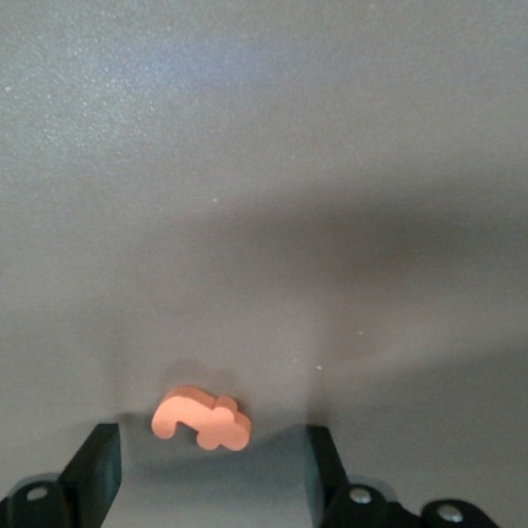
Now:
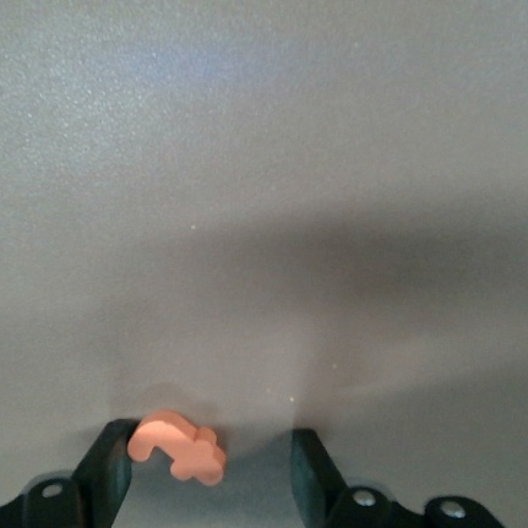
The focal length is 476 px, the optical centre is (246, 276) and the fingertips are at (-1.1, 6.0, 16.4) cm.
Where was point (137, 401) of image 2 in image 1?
[161, 377]
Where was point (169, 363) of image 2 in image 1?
[192, 338]
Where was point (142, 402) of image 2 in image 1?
[166, 378]
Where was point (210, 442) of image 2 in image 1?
[231, 411]
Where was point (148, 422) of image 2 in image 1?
[168, 398]
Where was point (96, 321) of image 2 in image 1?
[123, 298]
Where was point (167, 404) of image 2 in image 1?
[187, 379]
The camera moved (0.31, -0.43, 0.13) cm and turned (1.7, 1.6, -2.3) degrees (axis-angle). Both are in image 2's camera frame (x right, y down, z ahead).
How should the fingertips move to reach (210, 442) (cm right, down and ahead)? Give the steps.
Same point in image 1: (231, 411)
Lens distortion: small
Corrected for the turn = (231, 411) rotated by (-1.7, -1.6, 2.3) degrees = (212, 426)
Disparity in y = 426 − 442 = -16 px
Pixels from centre = 426 − 276 = 150 px
Depth = (focal length × move down − pixels from centre × move ahead) ÷ disparity = (476 × (-0.43) − 150 × 0.13) ÷ (-16) = (-204.68 − 19.5) ÷ (-16) = -224.18 ÷ (-16) = 14.0 cm
Right of the camera = (x − centre x) × depth ÷ focal length = (210 − 246) × 14.0 ÷ 476 = -1.1 cm
Down from the camera = (y − centre y) × depth ÷ focal length = (442 − 276) × 14.0 ÷ 476 = 4.9 cm
Offset = (right, down, depth) − fingertips = (-1.1, 4.9, 14.0) − (-1.1, 6.0, 16.4) = (0.0, -1.1, -2.4) cm
Would the fingertips close on that exact spot? maybe
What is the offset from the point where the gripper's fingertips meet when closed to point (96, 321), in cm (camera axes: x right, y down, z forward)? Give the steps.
Same point in image 1: (123, 298)
Lens distortion: small
Corrected for the turn = (123, 298) rotated by (-1.7, -1.6, 2.3) degrees = (107, 307)
Disparity in y = 307 − 321 = -14 px
Pixels from centre = 307 − 276 = 31 px
Depth = (focal length × move down − pixels from centre × move ahead) ÷ disparity = (476 × (-0.43) − 31 × 0.13) ÷ (-14) = (-204.68 − 4.03) ÷ (-14) = -208.71 ÷ (-14) = 14.9 cm
Right of the camera = (x − centre x) × depth ÷ focal length = (96 − 246) × 14.9 ÷ 476 = -4.7 cm
Down from the camera = (y − centre y) × depth ÷ focal length = (321 − 276) × 14.9 ÷ 476 = 1.4 cm
Offset = (right, down, depth) − fingertips = (-4.7, 1.4, 14.9) − (-1.1, 6.0, 16.4) = (-3.6, -4.6, -1.5) cm
Would the fingertips close on that exact spot? no
